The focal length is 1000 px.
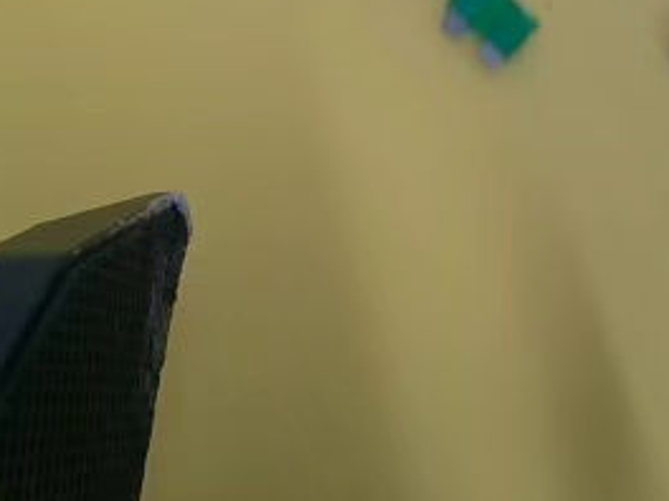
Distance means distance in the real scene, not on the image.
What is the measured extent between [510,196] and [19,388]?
0.417 feet

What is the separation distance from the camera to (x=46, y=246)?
0.264ft

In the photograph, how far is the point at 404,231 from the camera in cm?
16.6

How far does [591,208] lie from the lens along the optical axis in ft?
0.620

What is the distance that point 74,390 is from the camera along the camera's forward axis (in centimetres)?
7.5

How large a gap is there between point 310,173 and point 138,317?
7.7 centimetres

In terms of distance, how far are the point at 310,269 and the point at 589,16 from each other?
4.16 inches

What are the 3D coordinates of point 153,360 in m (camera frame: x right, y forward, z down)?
(-0.016, 0.095, 0.010)

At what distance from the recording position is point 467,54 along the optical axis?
19.5 centimetres

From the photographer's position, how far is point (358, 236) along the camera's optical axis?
0.161m

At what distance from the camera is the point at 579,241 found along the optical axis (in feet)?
0.601

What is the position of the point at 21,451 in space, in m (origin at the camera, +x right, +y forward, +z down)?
(-0.020, 0.068, 0.013)

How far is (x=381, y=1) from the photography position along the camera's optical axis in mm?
192

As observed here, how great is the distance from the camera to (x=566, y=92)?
8.01 inches

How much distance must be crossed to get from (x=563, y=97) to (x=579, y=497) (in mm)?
84

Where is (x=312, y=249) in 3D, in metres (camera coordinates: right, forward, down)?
(-0.003, 0.156, 0.000)
